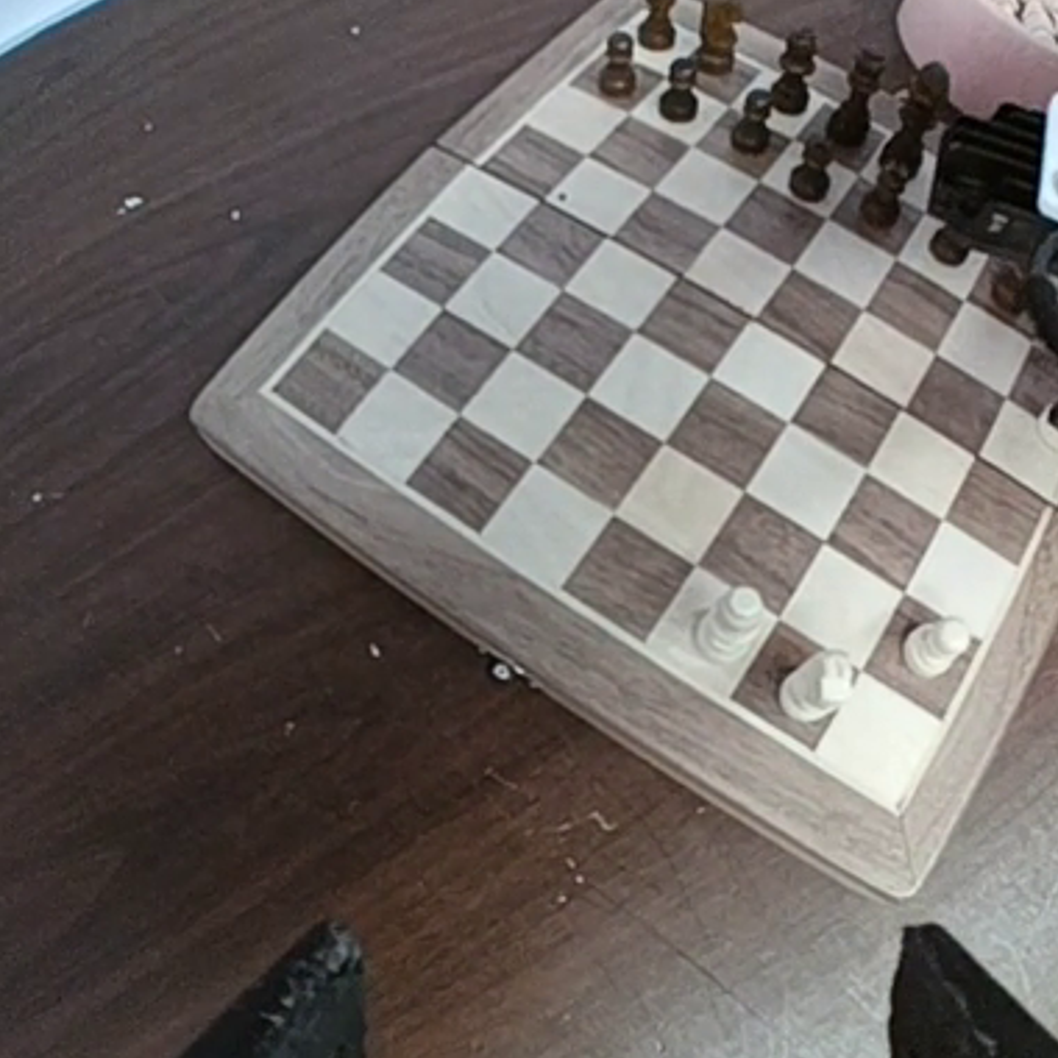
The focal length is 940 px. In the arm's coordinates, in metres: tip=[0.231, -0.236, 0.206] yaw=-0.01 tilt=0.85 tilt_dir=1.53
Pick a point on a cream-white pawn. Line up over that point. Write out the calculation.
Cream-white pawn: at (728, 627)
Spot straight below the gripper: (602, 922)
Gap right in the image ≈ 0.035 m
Gap up in the image ≈ 0.089 m
Image right, in the arm's axes = (cos(yaw), sin(yaw)) = (cos(-0.01), sin(-0.01)) = (1.000, -0.010)
Image up, in the arm's axes = (-sin(yaw), cos(yaw)) = (0.010, 1.000)
Move = gap right · image right + gap up · image up = 0.035 · (1.000, -0.010) + 0.089 · (0.010, 1.000) = (0.036, 0.089) m
Target = tip + move = (0.231, -0.236) + (0.036, 0.089) = (0.267, -0.147) m
Distance to move = √(0.036² + 0.089²) = 0.096 m
Lined up to begin with (within 0.02 m)? 0.096 ≥ 0.02, so no
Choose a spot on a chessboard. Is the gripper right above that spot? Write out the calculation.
Chessboard: at (599, 385)
Spot straight below the gripper: (602, 922)
Gap right in the image ≈ -0.005 m
Gap up in the image ≈ 0.172 m
Image right, in the arm's axes = (cos(yaw), sin(yaw)) = (cos(-0.01), sin(-0.01)) = (1.000, -0.010)
Image up, in the arm's axes = (-sin(yaw), cos(yaw)) = (0.010, 1.000)
Move = gap right · image right + gap up · image up = -0.005 · (1.000, -0.010) + 0.172 · (0.010, 1.000) = (-0.003, 0.172) m
Target = tip + move = (0.231, -0.236) + (-0.003, 0.172) = (0.228, -0.064) m
Distance to move = √((-0.003)² + 0.172²) = 0.172 m
Lined up (within 0.02 m)? 0.172 ≥ 0.02, so no
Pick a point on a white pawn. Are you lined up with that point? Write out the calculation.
White pawn: at (822, 683)
Spot straight below the gripper: (602, 922)
Gap right in the image ≈ 0.062 m
Gap up in the image ≈ 0.070 m
Image right, in the arm's axes = (cos(yaw), sin(yaw)) = (cos(-0.01), sin(-0.01)) = (1.000, -0.010)
Image up, in the arm's axes = (-sin(yaw), cos(yaw)) = (0.010, 1.000)
Move = gap right · image right + gap up · image up = 0.062 · (1.000, -0.010) + 0.070 · (0.010, 1.000) = (0.063, 0.069) m
Target = tip + move = (0.231, -0.236) + (0.063, 0.069) = (0.294, -0.167) m
Distance to move = √(0.063² + 0.069²) = 0.093 m
Lined up (within 0.02 m)? 0.093 ≥ 0.02, so no
